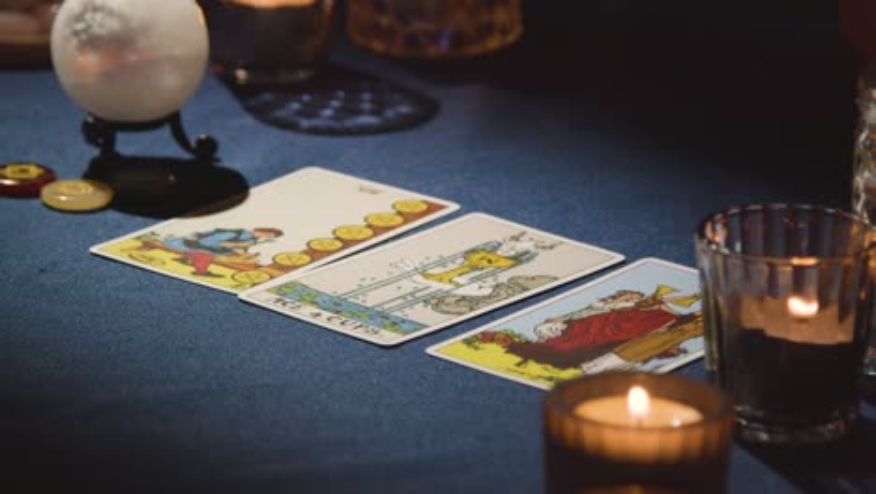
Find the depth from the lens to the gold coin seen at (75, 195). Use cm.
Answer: 96.3 cm
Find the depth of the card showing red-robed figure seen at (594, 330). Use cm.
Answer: 85.0 cm
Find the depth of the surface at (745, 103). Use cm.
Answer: 108.8 cm
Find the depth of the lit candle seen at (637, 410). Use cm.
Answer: 71.4 cm
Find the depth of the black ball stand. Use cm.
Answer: 97.9 cm
